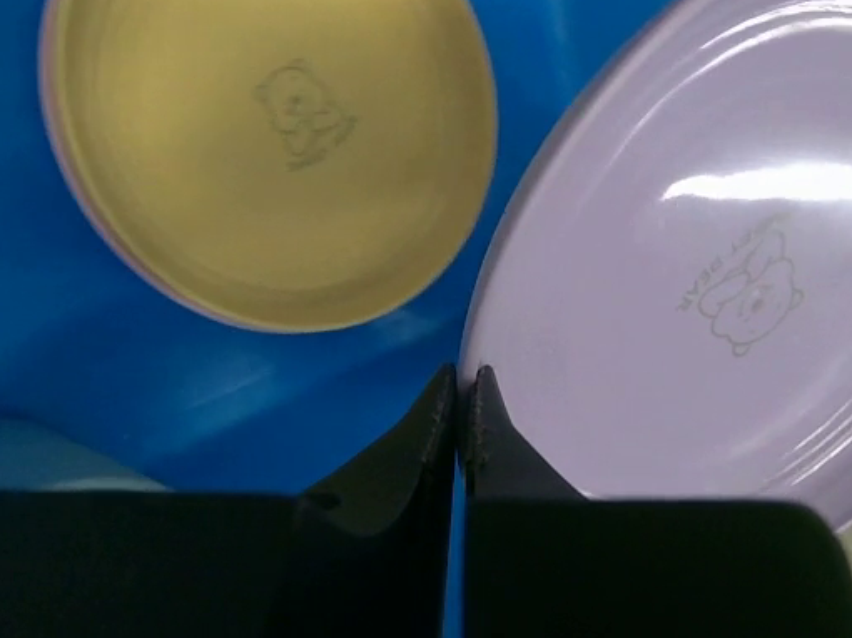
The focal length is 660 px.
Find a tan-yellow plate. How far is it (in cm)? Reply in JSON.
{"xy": [266, 82], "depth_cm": 29.6}
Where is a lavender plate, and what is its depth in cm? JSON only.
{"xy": [752, 288], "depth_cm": 17.5}
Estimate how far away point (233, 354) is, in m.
0.311
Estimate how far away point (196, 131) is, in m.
0.276
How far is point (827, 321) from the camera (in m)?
0.194
